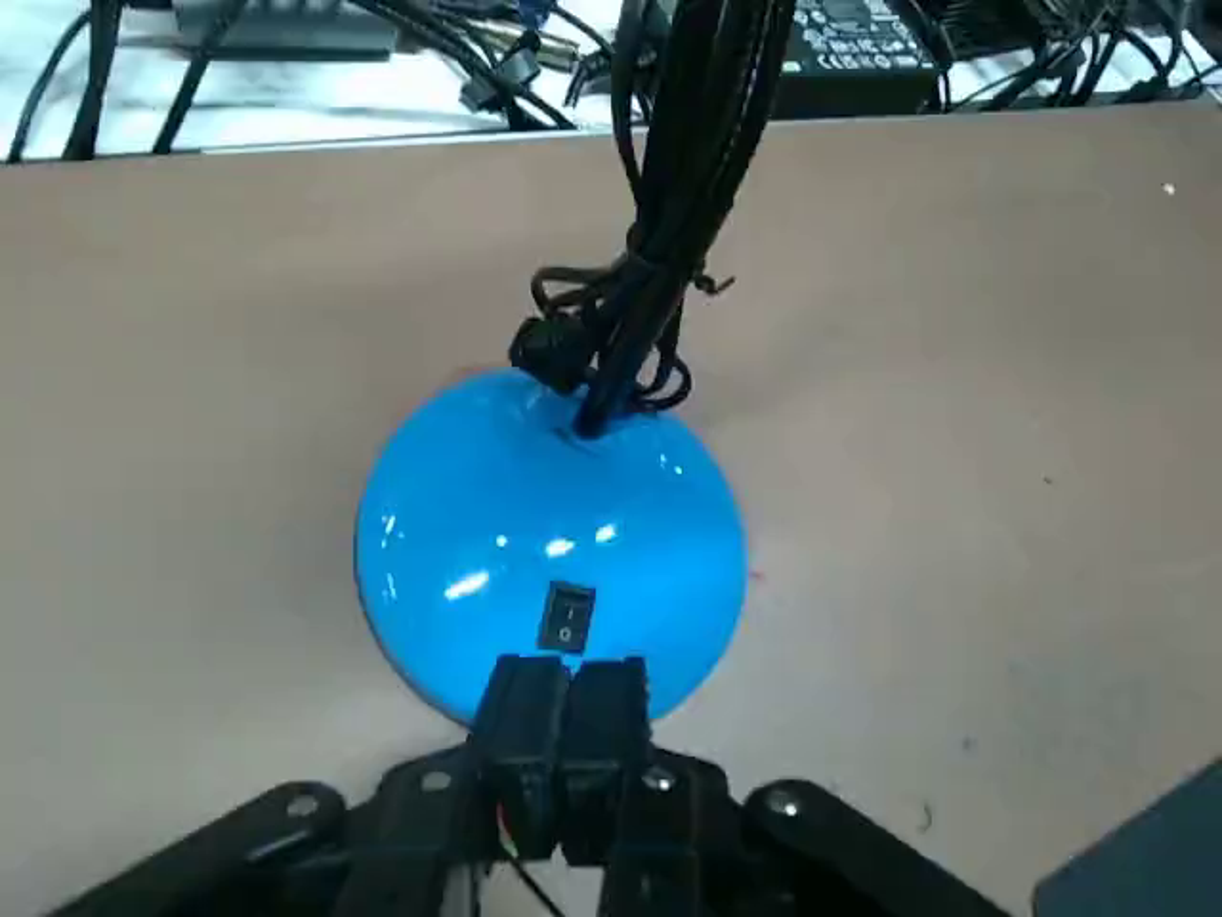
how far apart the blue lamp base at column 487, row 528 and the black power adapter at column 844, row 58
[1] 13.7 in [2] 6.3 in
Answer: 1
